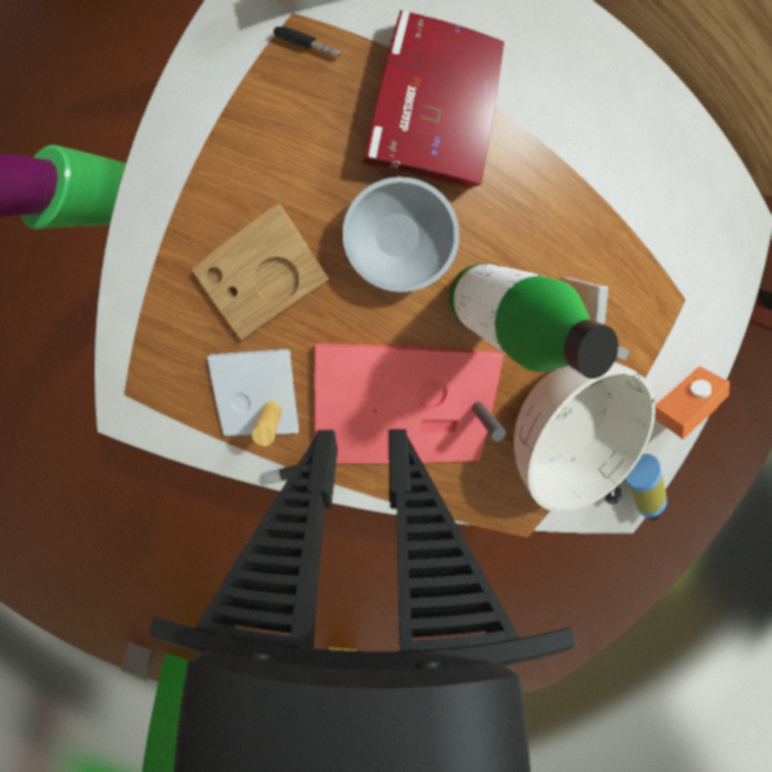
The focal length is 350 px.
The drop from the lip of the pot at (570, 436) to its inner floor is 7 centimetres.
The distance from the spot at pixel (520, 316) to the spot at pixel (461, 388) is 15 centimetres.
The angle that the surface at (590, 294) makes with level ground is 90°.
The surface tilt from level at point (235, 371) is 0°.
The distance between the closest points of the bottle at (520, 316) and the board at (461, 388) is 2 centimetres.
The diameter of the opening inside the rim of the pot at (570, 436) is 17 centimetres.
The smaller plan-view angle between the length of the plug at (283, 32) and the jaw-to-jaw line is 34°.
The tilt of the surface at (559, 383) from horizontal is 82°.
